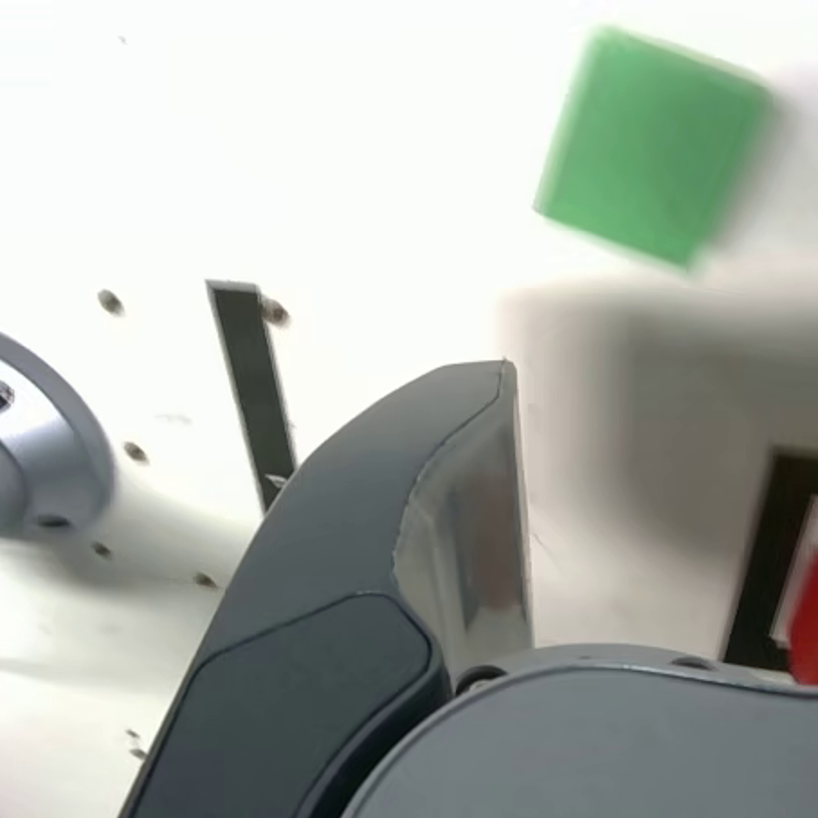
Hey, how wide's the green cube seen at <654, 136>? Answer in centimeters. about 4.1 cm
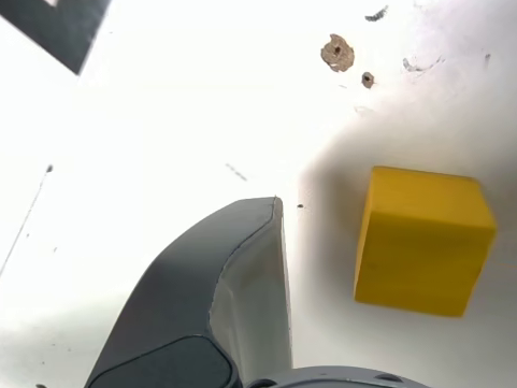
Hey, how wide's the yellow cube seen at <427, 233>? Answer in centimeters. about 4.1 cm
